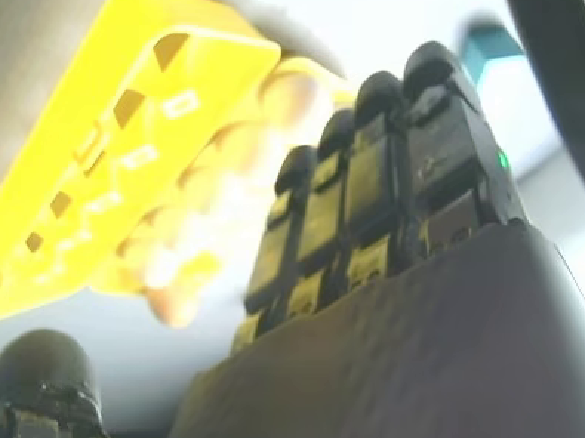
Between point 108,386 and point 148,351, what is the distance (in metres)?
0.107

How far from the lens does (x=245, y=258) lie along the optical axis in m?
0.414

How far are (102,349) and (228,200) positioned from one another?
32.4 centimetres

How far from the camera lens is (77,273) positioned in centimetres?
29.1

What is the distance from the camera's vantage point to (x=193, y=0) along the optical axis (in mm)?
199

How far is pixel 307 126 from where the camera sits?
0.245 meters

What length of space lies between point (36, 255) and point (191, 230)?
8.4 centimetres

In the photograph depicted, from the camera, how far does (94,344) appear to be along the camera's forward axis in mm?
487

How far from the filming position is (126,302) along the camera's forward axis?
1.439 ft

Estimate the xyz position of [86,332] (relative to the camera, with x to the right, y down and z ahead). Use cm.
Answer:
(-19.5, 10.8, 45.8)

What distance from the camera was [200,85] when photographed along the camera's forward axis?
8.97 inches

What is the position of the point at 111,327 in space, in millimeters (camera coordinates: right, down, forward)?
(-175, 106, 468)

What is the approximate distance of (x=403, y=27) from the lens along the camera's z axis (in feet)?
0.922

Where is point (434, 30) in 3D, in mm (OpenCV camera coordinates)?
(83, -111, 291)

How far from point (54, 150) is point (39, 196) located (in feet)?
0.092

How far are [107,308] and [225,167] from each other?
0.243 meters

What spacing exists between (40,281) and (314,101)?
0.611 ft

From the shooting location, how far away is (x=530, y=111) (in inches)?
16.35
